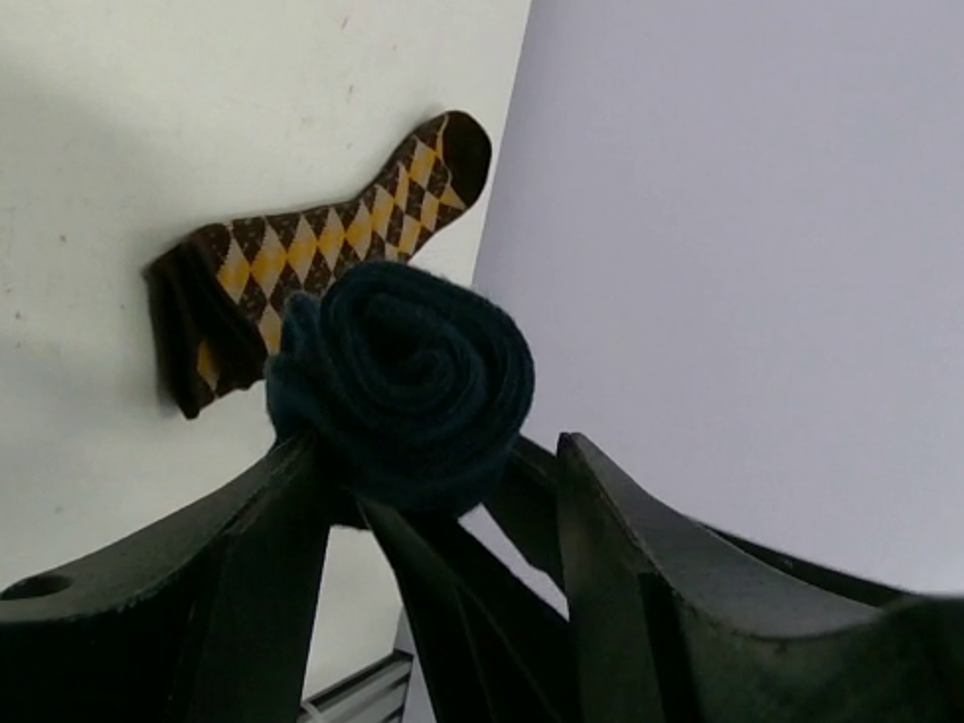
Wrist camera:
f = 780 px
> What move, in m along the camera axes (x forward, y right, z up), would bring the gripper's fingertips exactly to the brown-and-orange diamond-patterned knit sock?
[0.195, -0.105, 0.048]
